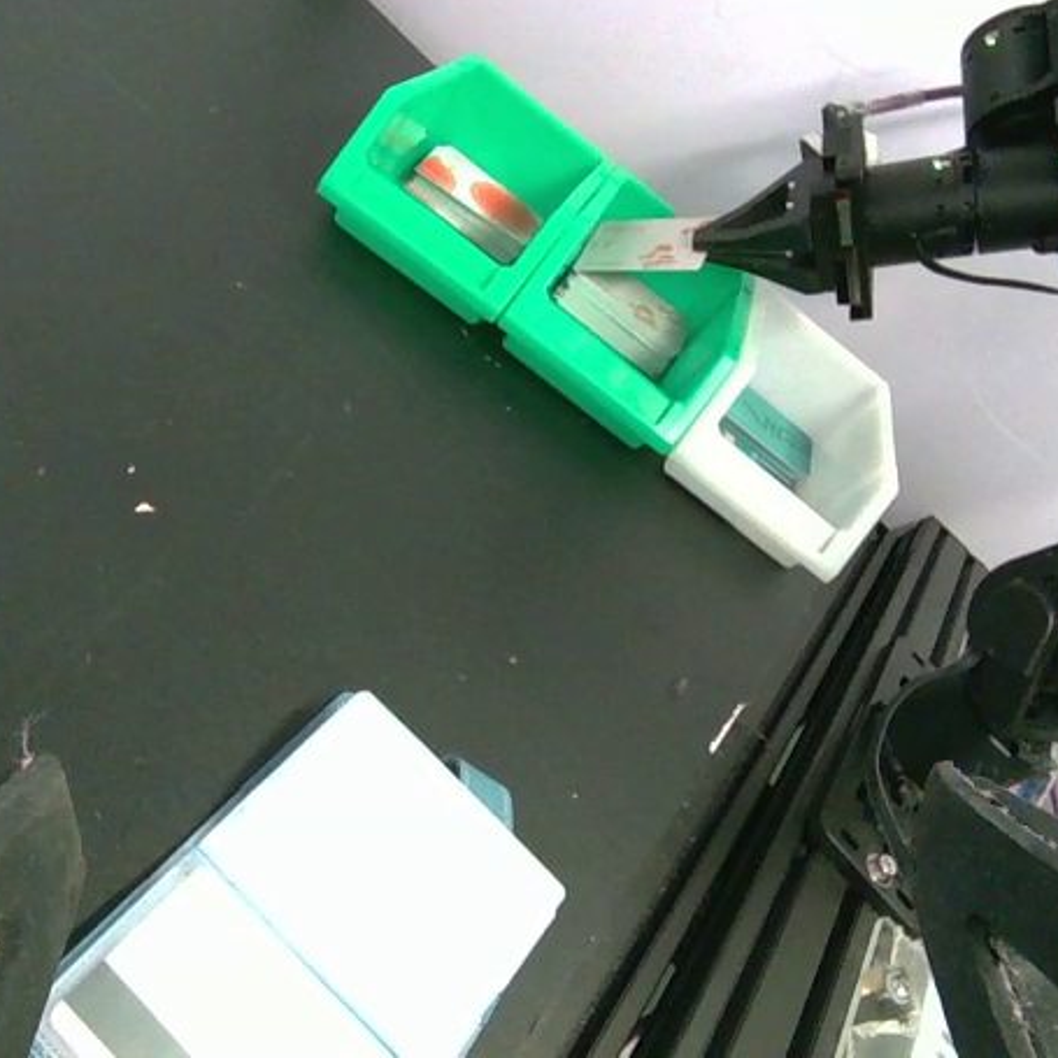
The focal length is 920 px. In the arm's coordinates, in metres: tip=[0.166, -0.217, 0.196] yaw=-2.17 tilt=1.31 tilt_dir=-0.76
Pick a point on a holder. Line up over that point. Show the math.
Holder: pixel (305, 921)
Where the gripper would land: below the image
Gap right in the image ≈ 0.045 m
Gap up in the image ≈ 0.061 m
Image right, in the arm's axes = (cos(yaw), sin(yaw)) = (cos(-2.17), sin(-2.17)) = (-0.564, -0.826)
Image up, in the arm's axes = (-sin(yaw), cos(yaw)) = (0.826, -0.564)
Move = gap right × image right + gap up × image up = 0.045 × (-0.564, -0.826) + 0.061 × (0.826, -0.564) = (0.025, -0.072) m
Target = tip + move = (0.166, -0.217) + (0.025, -0.072) = (0.191, -0.289) m
Length of the move = √(0.025² + (-0.072)²) = 0.076 m
Already lined up (within 0.02 m)? 0.076 ≥ 0.02, so no
